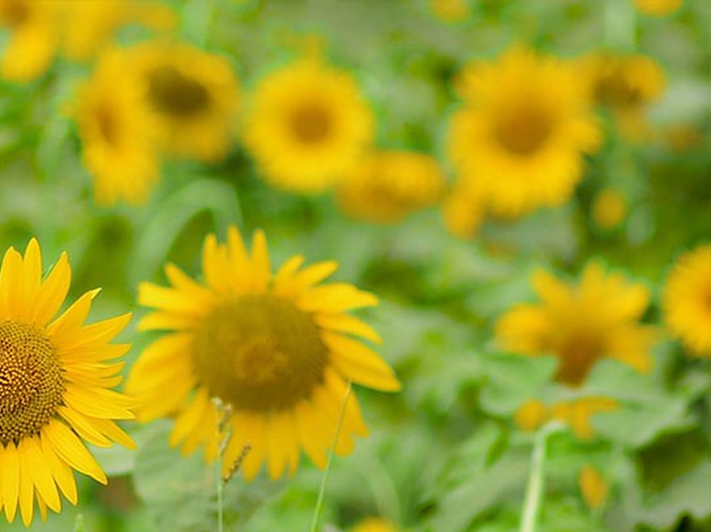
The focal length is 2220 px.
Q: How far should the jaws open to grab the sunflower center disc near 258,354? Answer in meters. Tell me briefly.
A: I'd estimate 0.09 m.
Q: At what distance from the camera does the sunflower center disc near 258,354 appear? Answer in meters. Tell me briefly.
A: About 1.52 m from the camera.
